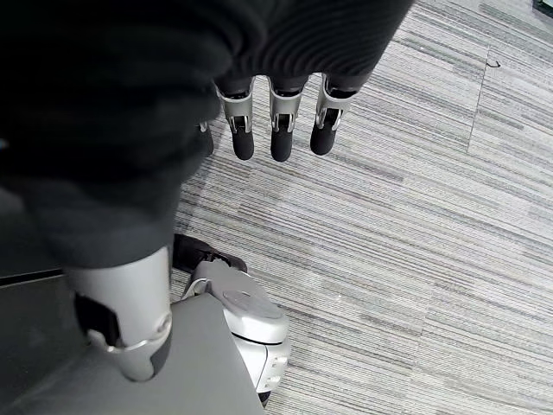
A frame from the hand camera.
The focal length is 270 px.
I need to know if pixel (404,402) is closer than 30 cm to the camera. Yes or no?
no
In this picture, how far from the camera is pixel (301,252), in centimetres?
roughly 56.2 cm
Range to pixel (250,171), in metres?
roughly 0.568 m
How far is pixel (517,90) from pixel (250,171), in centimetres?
roughly 68.2 cm
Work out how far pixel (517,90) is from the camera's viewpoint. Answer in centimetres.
roughly 65.0 cm
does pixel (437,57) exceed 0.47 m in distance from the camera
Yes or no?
yes
